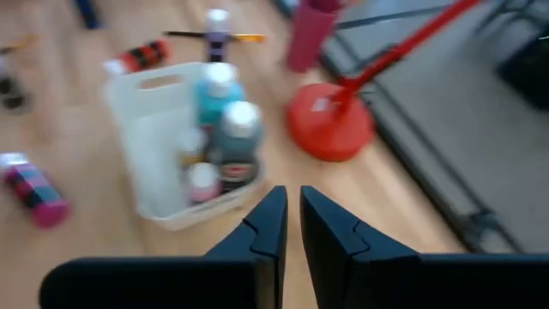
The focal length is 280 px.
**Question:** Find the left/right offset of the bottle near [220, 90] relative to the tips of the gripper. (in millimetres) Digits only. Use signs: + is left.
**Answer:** +61

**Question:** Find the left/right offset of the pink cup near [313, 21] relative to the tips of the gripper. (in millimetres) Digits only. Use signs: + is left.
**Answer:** -52

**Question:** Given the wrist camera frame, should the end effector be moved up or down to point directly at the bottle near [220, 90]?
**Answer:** up

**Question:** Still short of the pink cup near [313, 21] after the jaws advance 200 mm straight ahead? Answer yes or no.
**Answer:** Yes

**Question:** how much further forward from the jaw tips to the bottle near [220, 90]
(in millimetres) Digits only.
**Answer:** 172

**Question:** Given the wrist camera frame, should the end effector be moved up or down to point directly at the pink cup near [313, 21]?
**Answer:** up

